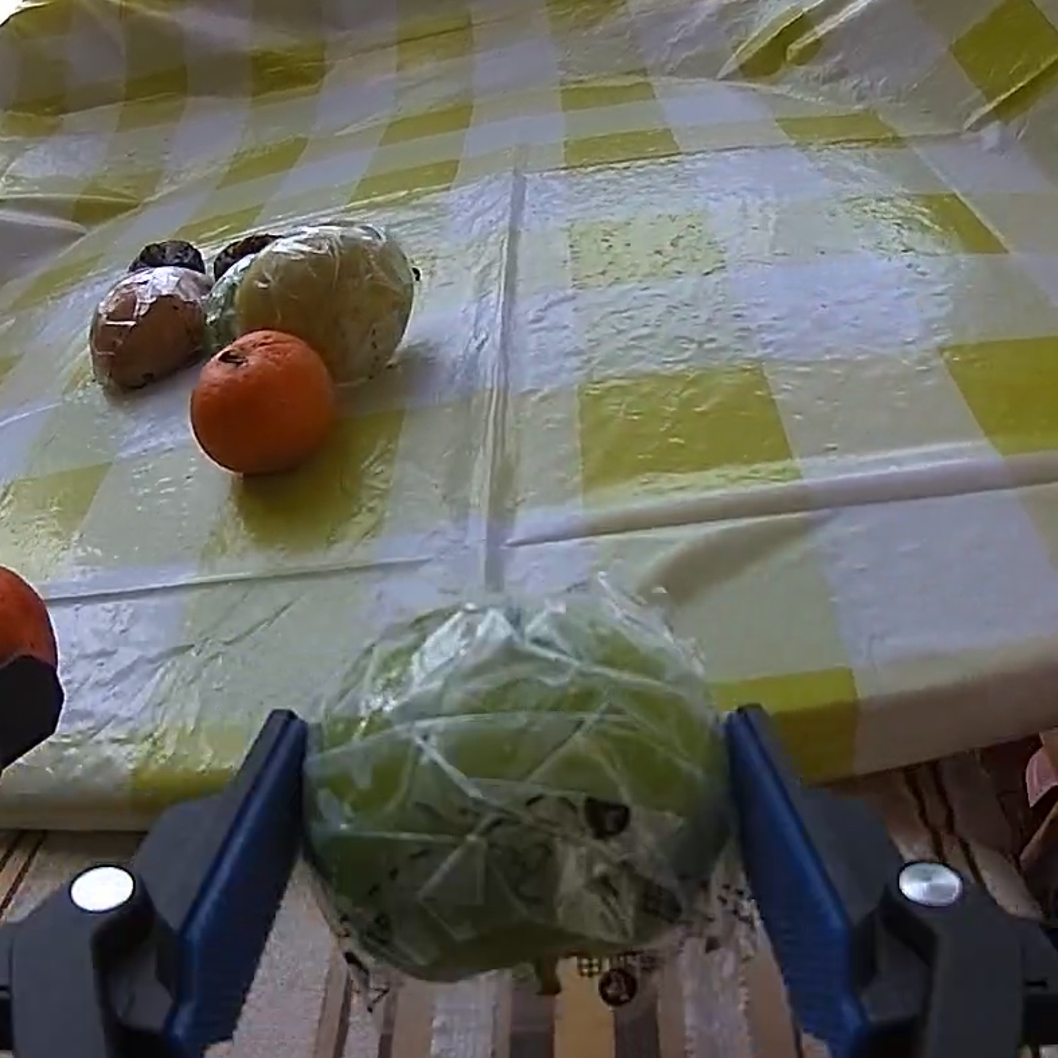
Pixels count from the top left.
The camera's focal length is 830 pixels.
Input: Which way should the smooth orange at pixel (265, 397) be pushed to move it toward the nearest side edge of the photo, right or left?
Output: Left.
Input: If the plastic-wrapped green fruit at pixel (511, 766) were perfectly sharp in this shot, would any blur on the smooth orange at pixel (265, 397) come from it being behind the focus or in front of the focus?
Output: Behind the focus.
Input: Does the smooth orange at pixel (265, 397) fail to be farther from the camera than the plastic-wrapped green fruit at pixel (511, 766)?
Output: No.
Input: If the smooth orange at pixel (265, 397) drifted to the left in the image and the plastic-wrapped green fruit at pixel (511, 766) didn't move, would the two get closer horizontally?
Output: No.
